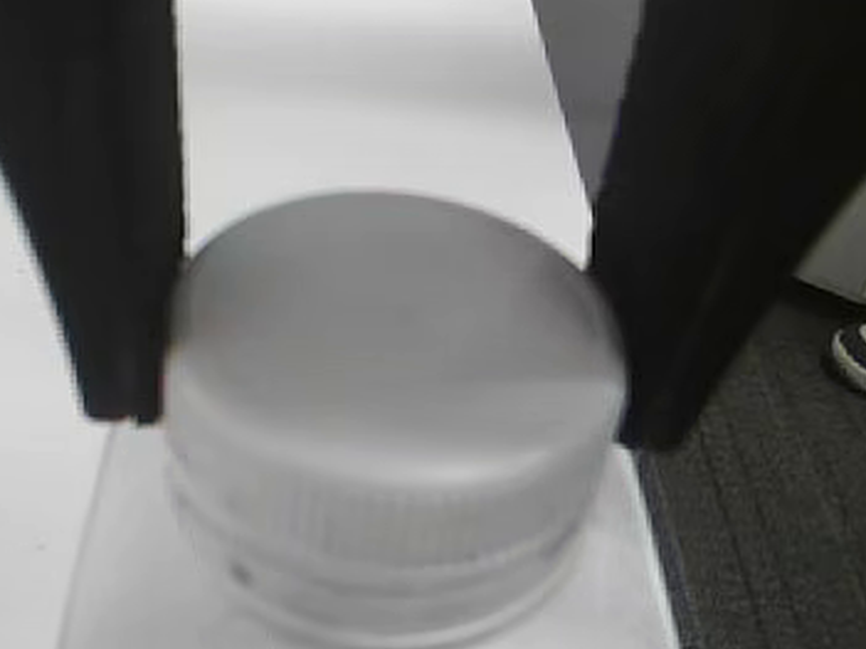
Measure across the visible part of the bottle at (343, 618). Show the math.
Actual span ≈ 5.4 cm
Opposite edges: (65, 618), (669, 618)
Apparent span = 669 - 65 = 604 px
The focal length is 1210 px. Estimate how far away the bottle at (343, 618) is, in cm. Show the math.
Distance = focal length × actual span / apparent span = 1210 × 5.4 / 604 = 10.8 cm
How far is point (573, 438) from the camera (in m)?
0.092
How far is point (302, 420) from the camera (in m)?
0.090
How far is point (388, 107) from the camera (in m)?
0.350
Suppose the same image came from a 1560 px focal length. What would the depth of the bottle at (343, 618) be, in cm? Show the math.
Distance = focal length × actual span / apparent span = 1560 × 5.4 / 604 = 13.9 cm
